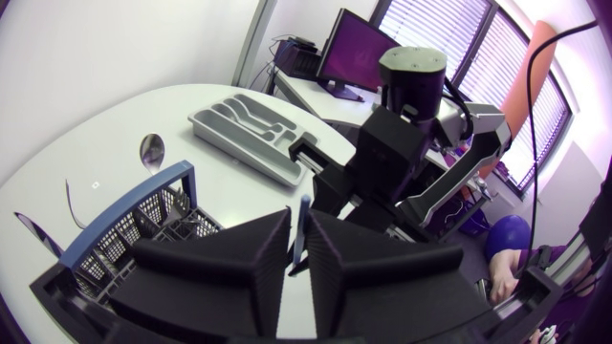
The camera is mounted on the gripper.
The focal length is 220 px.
**Question:** At what distance from the camera does the grey organizer at <243, 129> appear? In millimeters, please. Format: JSON
**Answer:** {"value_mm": 605}

**Question:** What's the camera depth reading for the spot at pixel <140, 97>? In millimeters, please. Format: JSON
**Answer:** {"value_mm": 614}

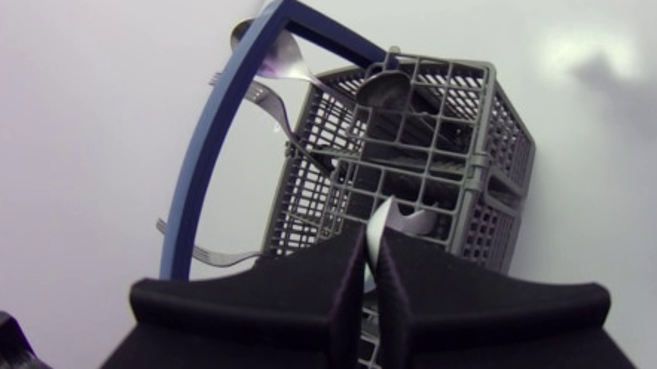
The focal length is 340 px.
**Question:** At what distance from the camera does the spot at pixel <351, 14> appear? In millimeters, please. Format: JSON
**Answer:** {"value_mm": 442}

**Question:** What's the camera depth reading for the spot at pixel <538, 116>? In millimeters, please. Format: JSON
**Answer:** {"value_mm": 232}

